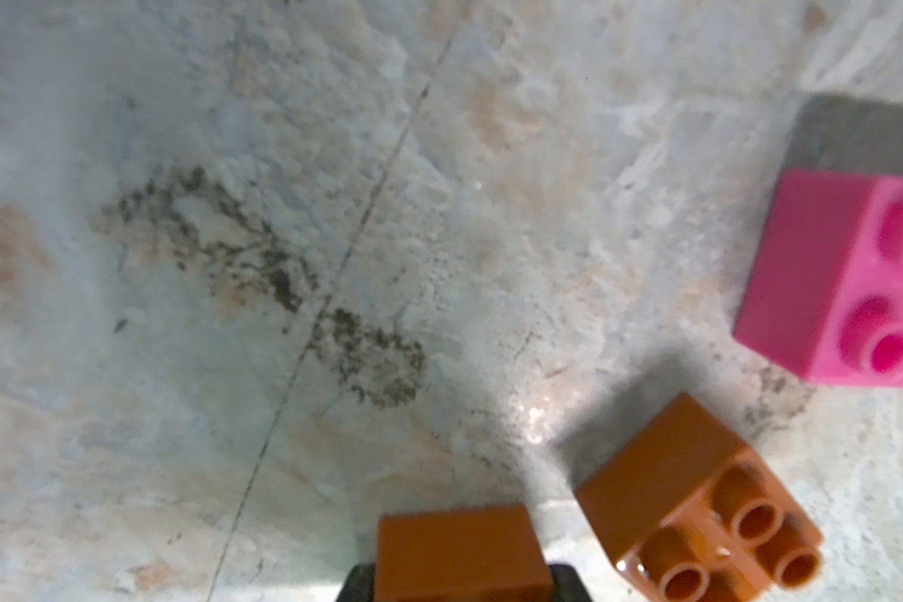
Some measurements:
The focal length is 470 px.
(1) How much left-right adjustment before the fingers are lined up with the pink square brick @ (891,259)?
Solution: Compared with the fingertips, the pink square brick @ (891,259) sits off to the side by 67 mm to the right.
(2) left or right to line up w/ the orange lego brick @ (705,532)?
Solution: Horizontally, the orange lego brick @ (705,532) is offset from the gripper to the right.
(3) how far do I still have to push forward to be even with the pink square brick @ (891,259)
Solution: The along-axis distance from the fingertips to the pink square brick @ (891,259) works out to 6 mm.
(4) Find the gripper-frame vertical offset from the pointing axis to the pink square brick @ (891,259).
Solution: The up/down move of the end effector in its own frame that lines it up with the pink square brick @ (891,259) is 63 mm up.
